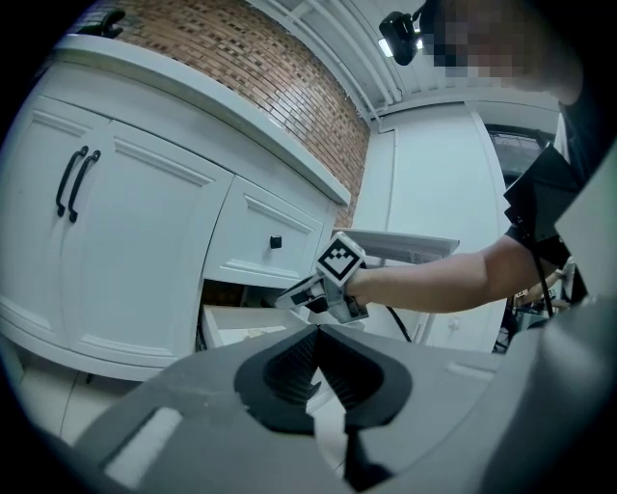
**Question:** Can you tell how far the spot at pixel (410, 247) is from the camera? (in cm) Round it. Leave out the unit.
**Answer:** 59

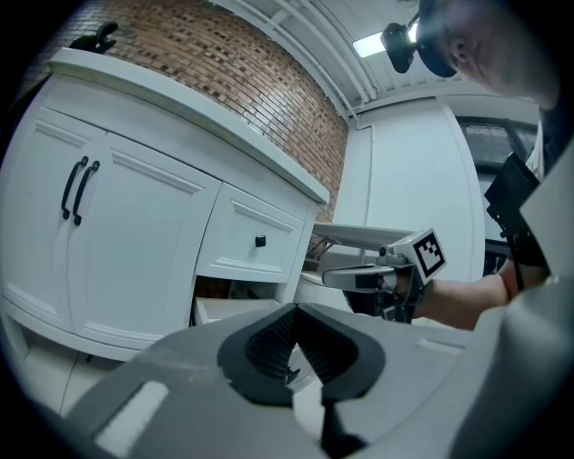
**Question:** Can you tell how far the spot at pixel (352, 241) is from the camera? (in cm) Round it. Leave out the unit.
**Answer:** 83

